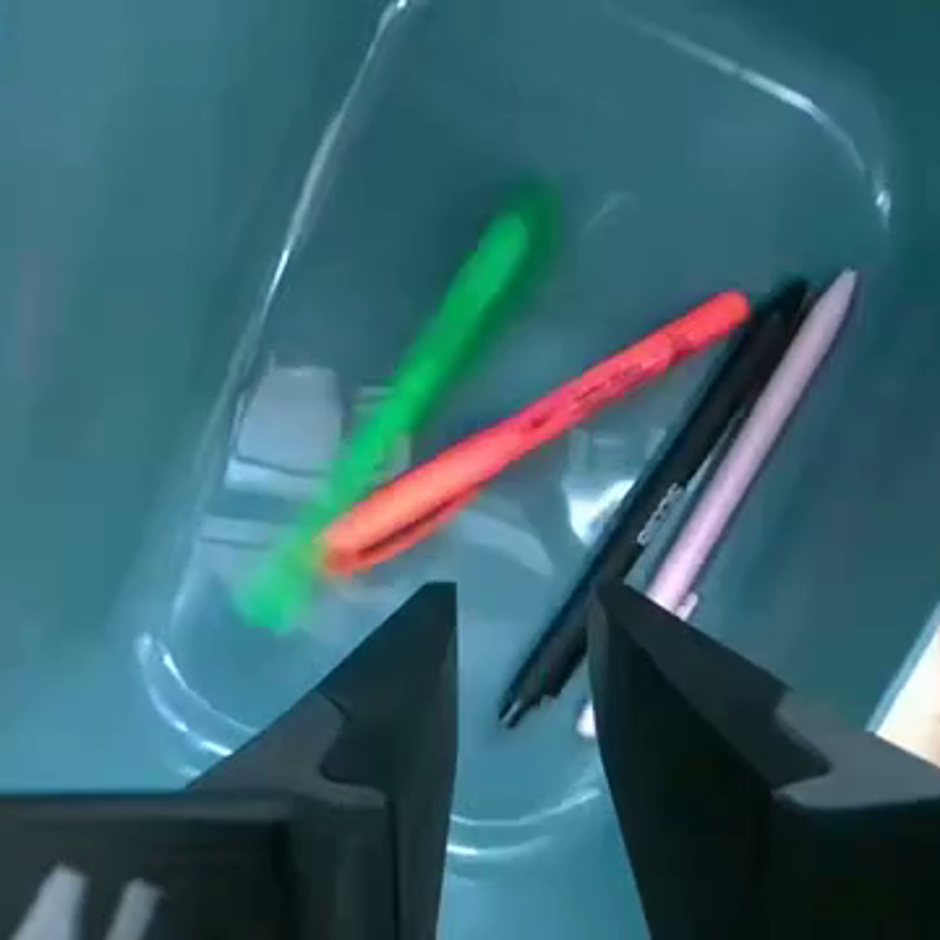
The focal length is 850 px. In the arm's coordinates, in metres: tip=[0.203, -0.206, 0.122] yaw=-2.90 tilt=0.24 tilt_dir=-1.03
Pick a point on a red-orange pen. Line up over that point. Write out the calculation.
Red-orange pen: at (544, 429)
Where the gripper would land: (523, 474)
Offset right in the image ≈ 0.006 m
Offset up in the image ≈ 0.014 m
Image right, in the arm's axes = (cos(yaw), sin(yaw)) = (cos(-2.90), sin(-2.90)) = (-0.971, -0.239)
Image up, in the arm's axes = (-sin(yaw), cos(yaw)) = (0.239, -0.971)
Move = offset right × image right + offset up × image up = 0.006 × (-0.971, -0.239) + 0.014 × (0.239, -0.971) = (-0.002, -0.015) m
New position = tip + move = (0.203, -0.206) + (-0.002, -0.015) = (0.201, -0.221) m
Distance to move = √((-0.002)² + (-0.015)²) = 0.015 m
Lined up before the move (within 0.02 m)? 0.015 < 0.02, so yes
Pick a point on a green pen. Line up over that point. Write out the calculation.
Green pen: at (413, 416)
Where the gripper would land: (523, 474)
Offset right in the image ≈ -0.031 m
Offset up in the image ≈ 0.017 m
Image right, in the arm's axes = (cos(yaw), sin(yaw)) = (cos(-2.90), sin(-2.90)) = (-0.971, -0.239)
Image up, in the arm's axes = (-sin(yaw), cos(yaw)) = (0.239, -0.971)
Move = offset right × image right + offset up × image up = -0.031 × (-0.971, -0.239) + 0.017 × (0.239, -0.971) = (0.034, -0.009) m
New position = tip + move = (0.203, -0.206) + (0.034, -0.009) = (0.237, -0.215) m
Distance to move = √(0.034² + (-0.009)²) = 0.035 m
Lined up before the move (within 0.02 m)? 0.035 ≥ 0.02, so no
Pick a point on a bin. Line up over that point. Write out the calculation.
Bin: at (71, 392)
Where the gripper would land: (523, 474)
Offset right in the image ≈ -0.092 m
Offset up in the image ≈ 0.026 m
Image right, in the arm's axes = (cos(yaw), sin(yaw)) = (cos(-2.90), sin(-2.90)) = (-0.971, -0.239)
Image up, in the arm's axes = (-sin(yaw), cos(yaw)) = (0.239, -0.971)
Move = offset right × image right + offset up × image up = -0.092 × (-0.971, -0.239) + 0.026 × (0.239, -0.971) = (0.096, -0.003) m
New position = tip + move = (0.203, -0.206) + (0.096, -0.003) = (0.299, -0.209) m
Distance to move = √(0.096² + (-0.003)²) = 0.096 m
Lined up before the move (within 0.02 m)? 0.096 ≥ 0.02, so no
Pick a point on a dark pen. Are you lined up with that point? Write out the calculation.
Dark pen: at (661, 481)
Where the gripper would land: (523, 474)
Offset right in the image ≈ 0.039 m
Offset up in the image ≈ -0.001 m
Image right, in the arm's axes = (cos(yaw), sin(yaw)) = (cos(-2.90), sin(-2.90)) = (-0.971, -0.239)
Image up, in the arm's axes = (-sin(yaw), cos(yaw)) = (0.239, -0.971)
Move = offset right × image right + offset up × image up = 0.039 × (-0.971, -0.239) + (-0.001) × (0.239, -0.971) = (-0.038, -0.008) m
New position = tip + move = (0.203, -0.206) + (-0.038, -0.008) = (0.165, -0.214) m
Distance to move = √((-0.038)² + (-0.008)²) = 0.039 m
Lined up (within 0.02 m)? 0.039 ≥ 0.02, so no
